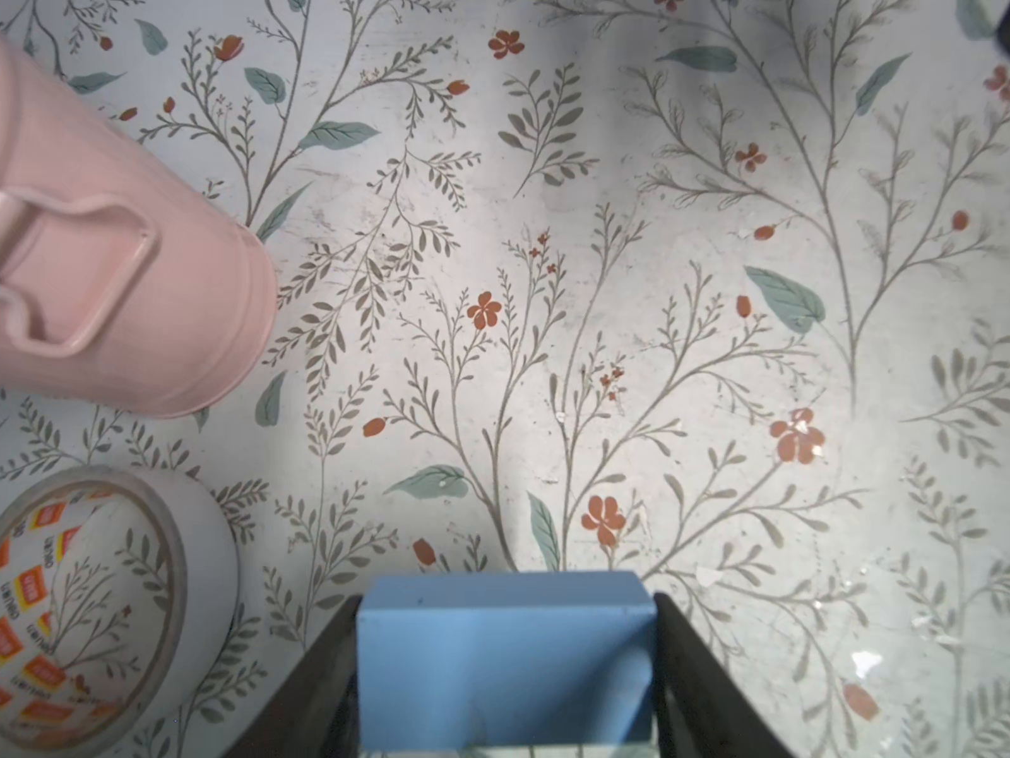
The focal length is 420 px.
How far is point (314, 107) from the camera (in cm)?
21.3
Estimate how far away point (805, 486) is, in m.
0.151
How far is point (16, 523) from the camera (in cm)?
15.7
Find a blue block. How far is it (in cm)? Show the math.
Position in the image: (495, 659)
Edge pixels: (358, 663), (653, 658)
Apparent span = √((653 - 358)² + (663 - 658)²) = 295 px
Physical span ≈ 5.9 cm
Depth = focal length · physical span / apparent span = 420 · 5.9 / 295 = 8.4 cm
